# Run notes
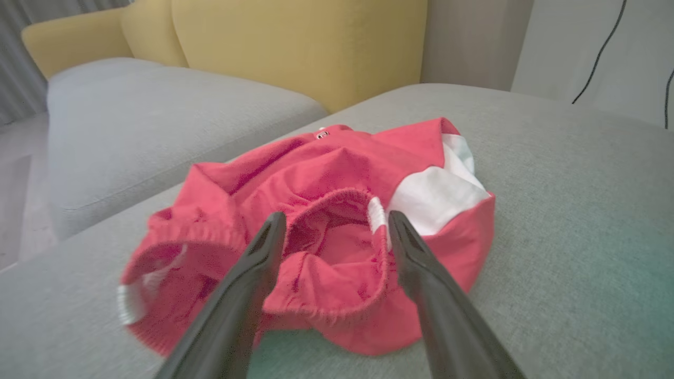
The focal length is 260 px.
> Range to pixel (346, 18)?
In camera coordinates, pixel (346, 18) has a depth of 0.533 m.
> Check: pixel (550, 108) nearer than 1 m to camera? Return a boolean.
true
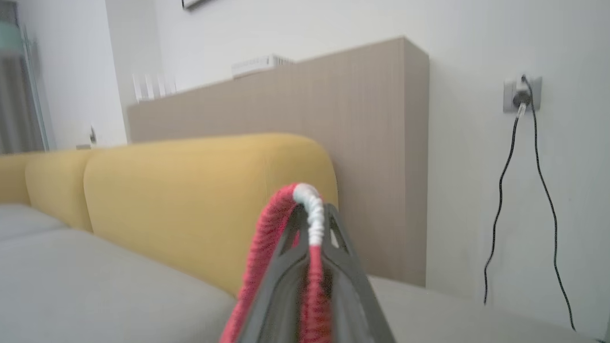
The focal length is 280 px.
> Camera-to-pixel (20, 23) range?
The camera is separated from pixel (20, 23) by 2.575 m.
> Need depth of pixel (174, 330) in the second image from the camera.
Pixel (174, 330) in the second image sits 0.488 m from the camera.
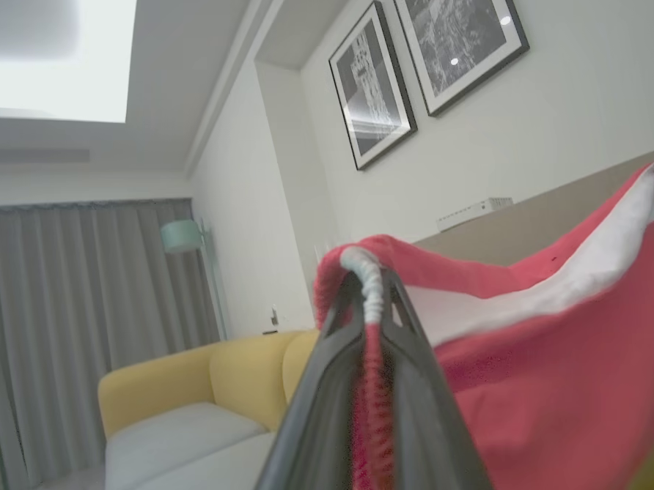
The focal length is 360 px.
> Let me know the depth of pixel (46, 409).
Pixel (46, 409) is at a depth of 2.794 m.
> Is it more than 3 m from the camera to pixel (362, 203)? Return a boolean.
false
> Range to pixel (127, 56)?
The scene depth at pixel (127, 56) is 2.214 m.
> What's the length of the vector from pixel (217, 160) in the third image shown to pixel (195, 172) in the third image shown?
As the crow flies, pixel (217, 160) in the third image shown to pixel (195, 172) in the third image shown is 0.726 m.
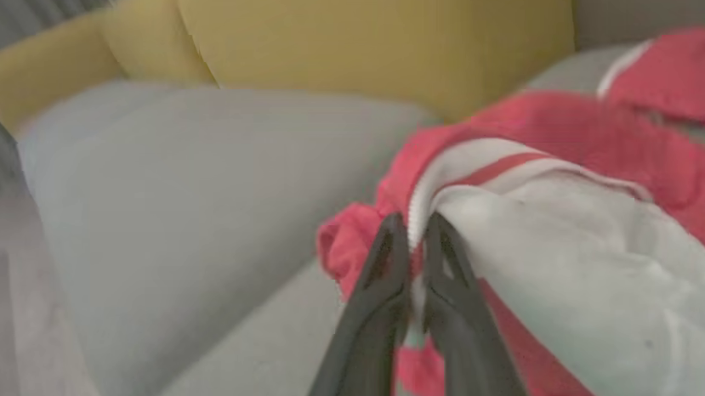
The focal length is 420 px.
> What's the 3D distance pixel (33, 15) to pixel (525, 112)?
The vector from pixel (33, 15) to pixel (525, 112) has a length of 3.696 m.
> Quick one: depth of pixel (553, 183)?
Pixel (553, 183) has a depth from the camera of 0.115 m.
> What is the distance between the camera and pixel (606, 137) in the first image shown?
The distance from the camera to pixel (606, 137) in the first image shown is 0.327 m.
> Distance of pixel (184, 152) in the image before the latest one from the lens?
Pixel (184, 152) in the image before the latest one lies at roughly 3.423 m from the camera.
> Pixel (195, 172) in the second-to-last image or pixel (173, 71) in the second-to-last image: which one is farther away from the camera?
Comparing pixel (195, 172) in the second-to-last image with pixel (173, 71) in the second-to-last image, the object at greater depth is pixel (195, 172) in the second-to-last image.
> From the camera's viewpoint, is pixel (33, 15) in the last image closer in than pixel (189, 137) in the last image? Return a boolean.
false
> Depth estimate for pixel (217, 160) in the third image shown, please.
The distance between the lens and pixel (217, 160) in the third image shown is 2.840 m.
